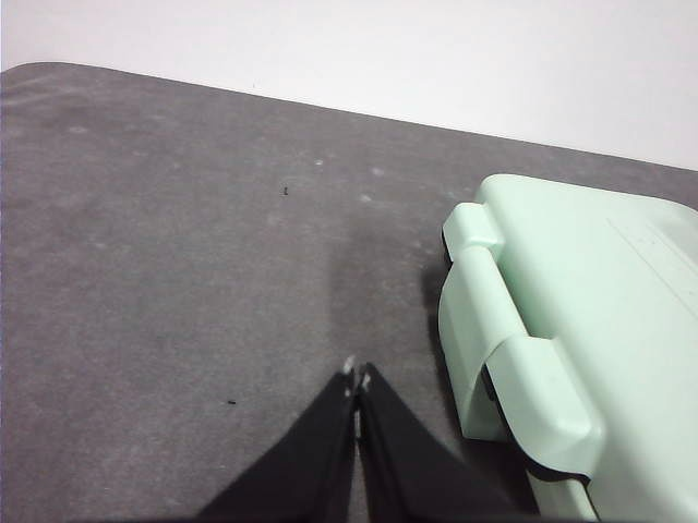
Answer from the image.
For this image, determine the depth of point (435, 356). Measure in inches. 11.9 in
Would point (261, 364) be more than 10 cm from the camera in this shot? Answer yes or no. yes
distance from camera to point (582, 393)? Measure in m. 0.183 m
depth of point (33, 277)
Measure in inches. 11.7 in
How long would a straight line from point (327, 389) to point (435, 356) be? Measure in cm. 20.8 cm
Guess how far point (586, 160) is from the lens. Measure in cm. 69.5 cm
